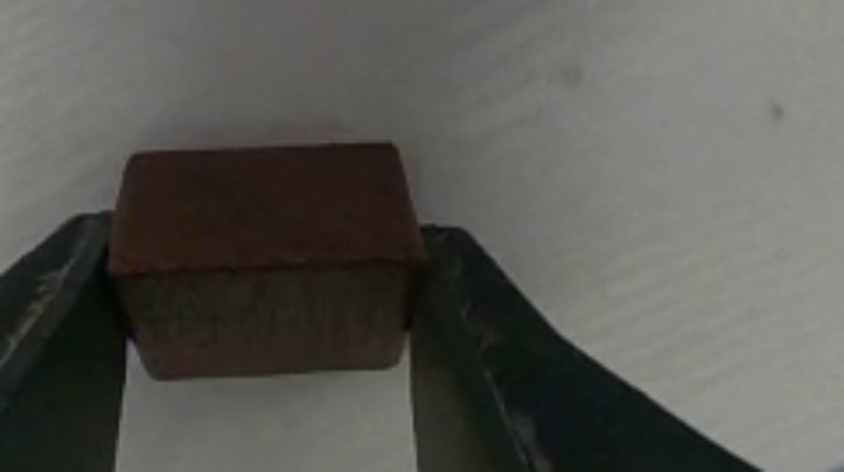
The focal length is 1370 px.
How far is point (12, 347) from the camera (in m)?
0.105
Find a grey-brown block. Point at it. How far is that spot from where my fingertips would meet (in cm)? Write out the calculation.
Where the fingertips would meet: pixel (271, 254), depth ≈ 14.9 cm
Grey-brown block: pixel (260, 260), depth ≈ 13.4 cm
Forward = object depth − fingertip depth = 13.4 − 14.9 = -1.5 cm
Right of the fingertips ≈ -0.1 cm
Down from the fingertips ≈ -0.1 cm
Straight-line distance = √(forward² + right² + down²) = √((-1.5)² + (-0.1)² + (-0.1)²) = 1.5 cm
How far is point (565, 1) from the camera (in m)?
0.154
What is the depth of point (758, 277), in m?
0.168
